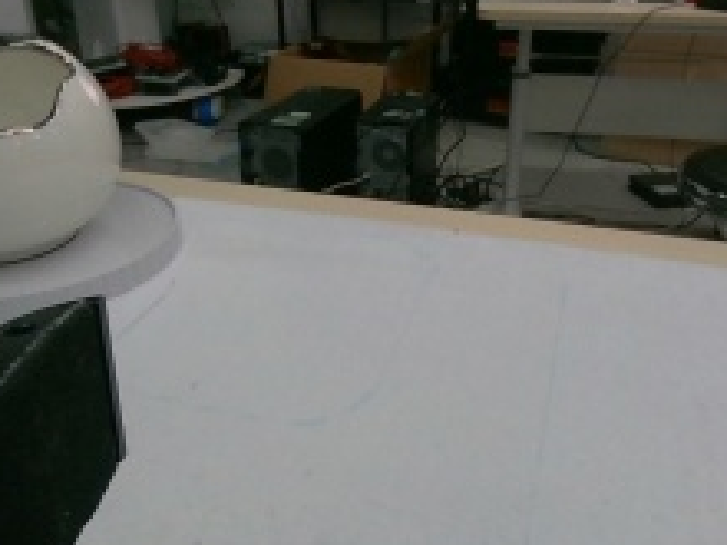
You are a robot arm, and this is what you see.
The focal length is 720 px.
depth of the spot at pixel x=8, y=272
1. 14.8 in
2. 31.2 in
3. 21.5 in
1
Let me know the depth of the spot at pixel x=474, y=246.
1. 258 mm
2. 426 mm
2
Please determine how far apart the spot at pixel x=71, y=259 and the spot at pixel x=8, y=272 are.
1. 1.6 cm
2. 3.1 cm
2
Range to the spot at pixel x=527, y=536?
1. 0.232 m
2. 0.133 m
1
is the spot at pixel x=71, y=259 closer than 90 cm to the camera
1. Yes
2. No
1
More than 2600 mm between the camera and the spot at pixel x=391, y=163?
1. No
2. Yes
1
